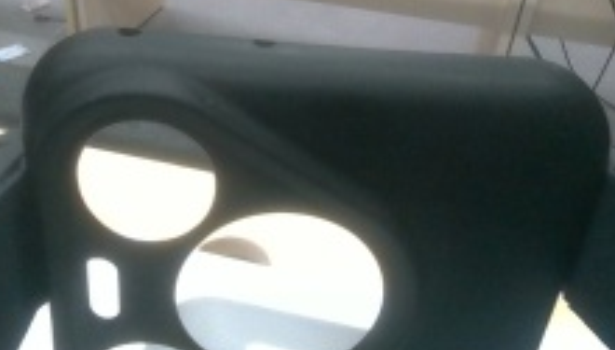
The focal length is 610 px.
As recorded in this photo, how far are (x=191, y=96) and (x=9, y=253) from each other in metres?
0.032

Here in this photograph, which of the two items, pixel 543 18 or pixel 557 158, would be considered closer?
pixel 557 158

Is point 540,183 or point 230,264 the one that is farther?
point 230,264

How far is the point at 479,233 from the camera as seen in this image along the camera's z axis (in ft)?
0.287

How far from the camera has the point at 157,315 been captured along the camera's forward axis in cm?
8.9

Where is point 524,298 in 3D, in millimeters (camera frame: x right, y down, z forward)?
(31, 17, 93)

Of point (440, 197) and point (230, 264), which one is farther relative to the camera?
point (230, 264)

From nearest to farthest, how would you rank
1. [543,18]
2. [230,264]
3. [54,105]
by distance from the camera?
[54,105], [230,264], [543,18]

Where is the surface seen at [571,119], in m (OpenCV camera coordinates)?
(0.034, -0.007, 0.082)

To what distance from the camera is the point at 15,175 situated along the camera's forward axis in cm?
7.9

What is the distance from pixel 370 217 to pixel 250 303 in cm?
26.2

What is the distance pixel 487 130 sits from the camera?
0.081 m

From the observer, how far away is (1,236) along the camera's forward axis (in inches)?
2.94

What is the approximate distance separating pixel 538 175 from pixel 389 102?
0.91 inches

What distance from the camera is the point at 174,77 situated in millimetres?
74

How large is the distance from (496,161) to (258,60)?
1.33 inches

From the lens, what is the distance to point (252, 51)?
0.077m

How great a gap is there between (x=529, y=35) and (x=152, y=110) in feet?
5.242

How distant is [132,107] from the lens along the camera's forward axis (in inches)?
2.93

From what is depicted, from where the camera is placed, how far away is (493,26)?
5.121 ft

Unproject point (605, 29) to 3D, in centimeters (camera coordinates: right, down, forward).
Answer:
(69.3, -34.4, 147.1)

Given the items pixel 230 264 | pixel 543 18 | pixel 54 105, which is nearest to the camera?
pixel 54 105
